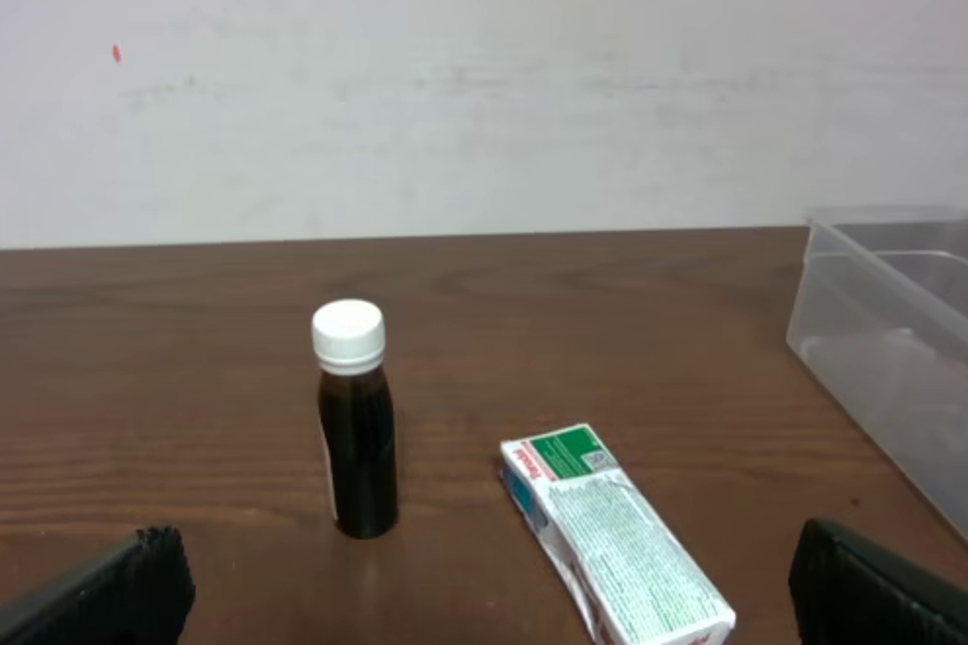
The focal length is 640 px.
**need to line the fingers up with the small dark bottle @ column 347, row 325, which way, left or right? Reply in plain English.**
Left.

**In the wrist camera image, what side-to-side and up-down translation aligns the tool tip with the box @ column 660, row 618? Reply in plain English.**
I'd say 2.8 inches right and 5.2 inches down.

**Determine if the end effector, advanced 10 inches along its pointing direction, would still be short of the small dark bottle @ column 347, row 325.**
no

